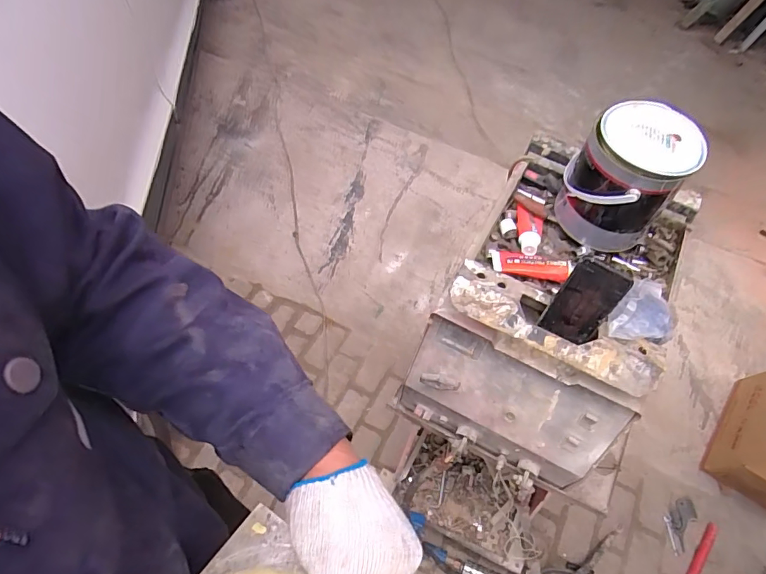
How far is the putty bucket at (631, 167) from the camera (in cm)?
70.9
